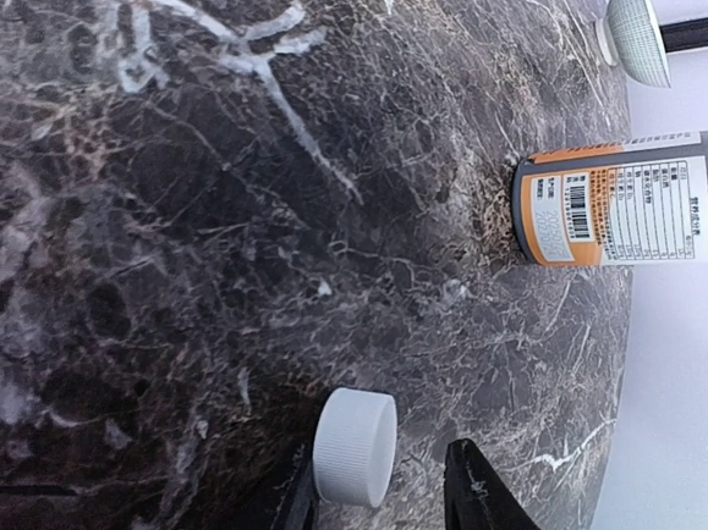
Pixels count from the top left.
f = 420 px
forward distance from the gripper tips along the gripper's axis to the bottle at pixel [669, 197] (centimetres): 5.7
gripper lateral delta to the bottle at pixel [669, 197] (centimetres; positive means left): -10.2
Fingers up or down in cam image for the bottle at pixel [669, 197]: up
